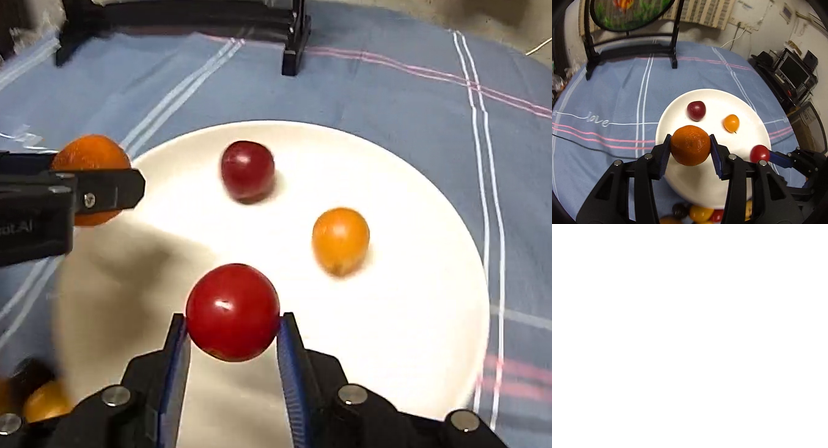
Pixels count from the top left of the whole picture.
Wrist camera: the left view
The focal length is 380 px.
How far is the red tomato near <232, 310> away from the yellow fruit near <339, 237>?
12.0 cm.
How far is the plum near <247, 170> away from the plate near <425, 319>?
14.7 cm.
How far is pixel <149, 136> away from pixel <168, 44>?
20.9 cm.
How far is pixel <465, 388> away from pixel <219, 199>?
20.0 cm.
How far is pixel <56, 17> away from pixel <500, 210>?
129.2 cm.
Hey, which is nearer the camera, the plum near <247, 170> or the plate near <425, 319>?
The plate.
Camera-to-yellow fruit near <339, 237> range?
21.4 cm.
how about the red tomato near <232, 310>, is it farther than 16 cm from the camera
No.
